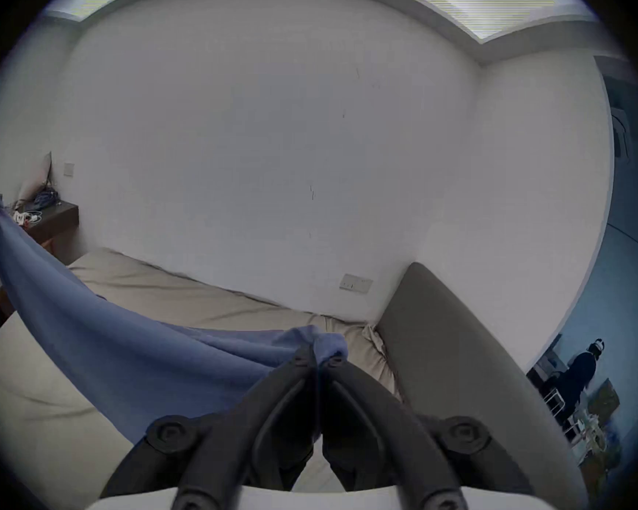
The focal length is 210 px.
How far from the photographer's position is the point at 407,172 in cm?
93.8

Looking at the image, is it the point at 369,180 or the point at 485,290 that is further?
the point at 369,180

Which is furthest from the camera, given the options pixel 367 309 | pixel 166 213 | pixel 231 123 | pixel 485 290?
pixel 367 309

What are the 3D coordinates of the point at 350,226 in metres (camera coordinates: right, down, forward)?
(0.158, -0.144, 1.030)

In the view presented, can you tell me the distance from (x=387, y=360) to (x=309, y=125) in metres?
1.241

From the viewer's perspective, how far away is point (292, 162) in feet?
2.907

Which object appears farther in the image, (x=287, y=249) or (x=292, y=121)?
(x=287, y=249)

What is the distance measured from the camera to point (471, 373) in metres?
0.518

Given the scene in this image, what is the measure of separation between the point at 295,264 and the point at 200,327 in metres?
0.569

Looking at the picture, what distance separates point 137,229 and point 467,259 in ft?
5.686

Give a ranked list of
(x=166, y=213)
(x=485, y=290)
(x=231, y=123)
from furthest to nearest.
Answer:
(x=166, y=213), (x=231, y=123), (x=485, y=290)

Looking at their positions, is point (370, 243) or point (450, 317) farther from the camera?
point (370, 243)

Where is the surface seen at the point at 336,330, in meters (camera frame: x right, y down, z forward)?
(0.100, 0.426, 1.135)

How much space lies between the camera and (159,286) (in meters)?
0.903

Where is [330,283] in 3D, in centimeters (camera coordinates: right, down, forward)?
(6.6, 15.6, 115.0)

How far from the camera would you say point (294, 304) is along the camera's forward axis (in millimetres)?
1187

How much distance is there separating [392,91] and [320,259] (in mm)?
943

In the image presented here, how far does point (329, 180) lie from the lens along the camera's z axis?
0.934 meters

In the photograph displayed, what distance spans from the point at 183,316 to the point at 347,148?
1.089 m

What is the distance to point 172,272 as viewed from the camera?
1037 mm

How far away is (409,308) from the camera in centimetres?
99.8

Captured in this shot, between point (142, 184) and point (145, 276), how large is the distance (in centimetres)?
50.7

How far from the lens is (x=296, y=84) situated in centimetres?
73.7
